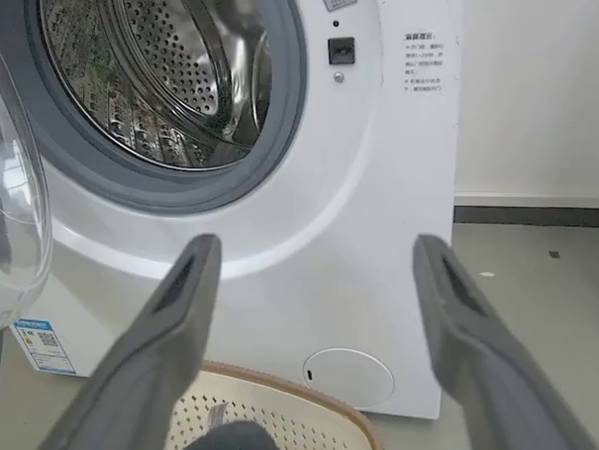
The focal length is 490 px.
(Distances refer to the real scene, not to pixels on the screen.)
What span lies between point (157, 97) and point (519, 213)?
0.72 m

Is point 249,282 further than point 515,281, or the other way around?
point 515,281

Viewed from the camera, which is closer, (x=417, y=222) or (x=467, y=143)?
(x=417, y=222)

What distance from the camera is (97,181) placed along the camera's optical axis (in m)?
0.55

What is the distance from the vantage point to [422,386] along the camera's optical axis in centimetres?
57.6

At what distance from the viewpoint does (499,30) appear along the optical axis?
2.641 ft

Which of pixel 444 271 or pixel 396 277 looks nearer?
pixel 444 271

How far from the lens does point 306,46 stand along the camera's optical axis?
0.42m

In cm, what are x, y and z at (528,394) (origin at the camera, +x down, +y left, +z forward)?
(2.5, -3.4, 7.1)

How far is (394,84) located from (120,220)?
13.87 inches

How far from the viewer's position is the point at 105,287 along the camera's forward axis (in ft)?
2.00

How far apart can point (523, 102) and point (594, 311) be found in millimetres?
377

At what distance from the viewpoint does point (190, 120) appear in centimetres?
89.3

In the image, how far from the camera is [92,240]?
1.942 ft

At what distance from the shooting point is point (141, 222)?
56.3cm

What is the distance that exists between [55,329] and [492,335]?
0.72 m

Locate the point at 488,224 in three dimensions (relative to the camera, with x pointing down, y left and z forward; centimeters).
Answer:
(-0.2, -39.7, 100.9)

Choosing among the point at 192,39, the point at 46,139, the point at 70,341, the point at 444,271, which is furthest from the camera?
the point at 192,39

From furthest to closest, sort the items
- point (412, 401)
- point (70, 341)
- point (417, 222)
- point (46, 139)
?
point (70, 341), point (412, 401), point (46, 139), point (417, 222)

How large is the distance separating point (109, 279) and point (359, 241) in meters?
0.32

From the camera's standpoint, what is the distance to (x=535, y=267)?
0.88 metres

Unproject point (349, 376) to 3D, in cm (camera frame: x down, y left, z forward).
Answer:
(18.4, -6.2, 59.4)

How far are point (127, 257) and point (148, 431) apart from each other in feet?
1.80
